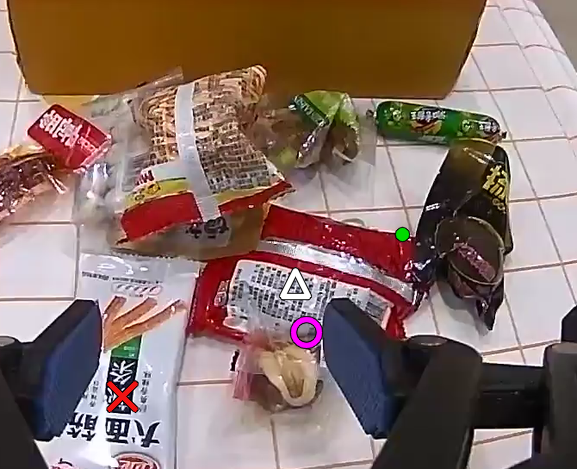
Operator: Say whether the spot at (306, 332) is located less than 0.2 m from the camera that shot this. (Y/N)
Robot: N
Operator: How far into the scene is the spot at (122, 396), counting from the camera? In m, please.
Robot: Approximately 0.289 m.
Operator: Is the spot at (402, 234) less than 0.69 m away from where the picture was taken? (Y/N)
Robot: Y
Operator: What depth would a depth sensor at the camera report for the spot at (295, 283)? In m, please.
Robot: About 0.318 m.
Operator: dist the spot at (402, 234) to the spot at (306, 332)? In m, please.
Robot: About 0.096 m, straight-line.
